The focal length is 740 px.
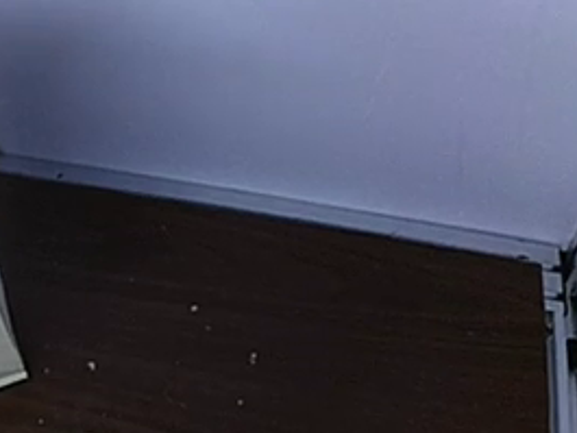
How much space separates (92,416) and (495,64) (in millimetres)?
368

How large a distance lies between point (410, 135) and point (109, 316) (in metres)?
0.262

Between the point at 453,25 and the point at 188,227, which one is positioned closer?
the point at 453,25

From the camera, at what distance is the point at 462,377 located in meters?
0.515

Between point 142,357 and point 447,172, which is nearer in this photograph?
point 142,357

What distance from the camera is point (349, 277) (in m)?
0.565

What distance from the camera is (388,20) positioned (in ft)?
1.603

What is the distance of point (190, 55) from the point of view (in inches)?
21.00

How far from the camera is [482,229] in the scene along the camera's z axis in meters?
0.618

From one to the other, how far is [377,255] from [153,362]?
0.196 m

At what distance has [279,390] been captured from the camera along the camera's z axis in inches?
19.52

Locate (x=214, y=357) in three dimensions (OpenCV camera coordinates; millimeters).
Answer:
(-51, 99, 508)

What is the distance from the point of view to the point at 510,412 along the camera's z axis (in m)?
0.499

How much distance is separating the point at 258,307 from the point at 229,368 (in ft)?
0.180

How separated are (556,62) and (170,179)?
0.329 meters

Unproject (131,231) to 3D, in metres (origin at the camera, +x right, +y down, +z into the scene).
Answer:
(-0.124, 0.012, 0.577)

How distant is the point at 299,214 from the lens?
0.609m

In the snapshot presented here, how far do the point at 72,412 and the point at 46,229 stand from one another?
0.165m

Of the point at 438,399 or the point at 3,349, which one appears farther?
the point at 438,399

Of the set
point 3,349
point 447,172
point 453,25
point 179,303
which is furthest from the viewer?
point 447,172

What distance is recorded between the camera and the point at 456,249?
0.594 m

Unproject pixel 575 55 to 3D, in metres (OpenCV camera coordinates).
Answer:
(0.202, -0.112, 0.484)

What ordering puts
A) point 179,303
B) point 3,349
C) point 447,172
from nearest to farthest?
point 3,349, point 179,303, point 447,172
